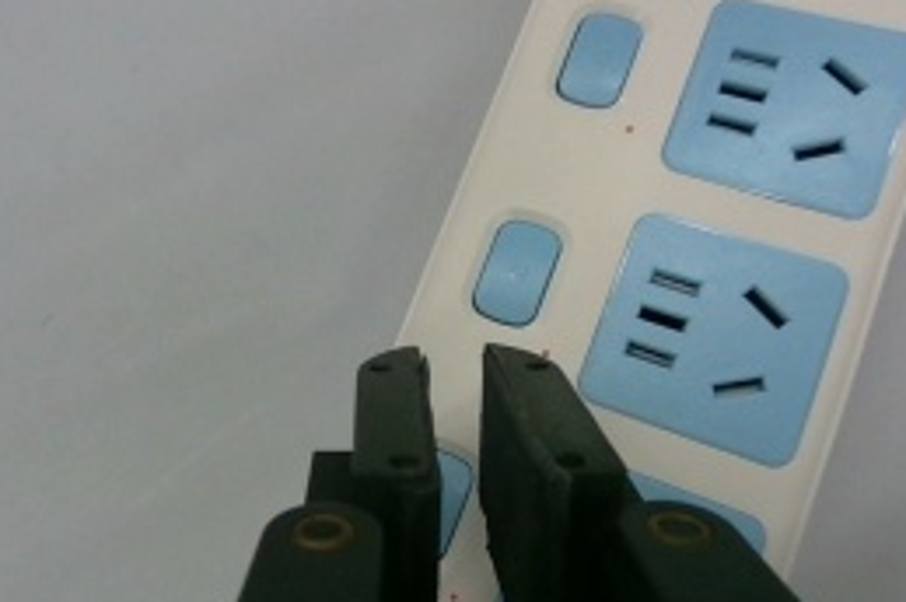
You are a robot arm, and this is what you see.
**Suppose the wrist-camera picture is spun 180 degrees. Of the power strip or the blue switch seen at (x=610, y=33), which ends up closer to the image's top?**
The power strip.

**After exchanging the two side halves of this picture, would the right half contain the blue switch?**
No.

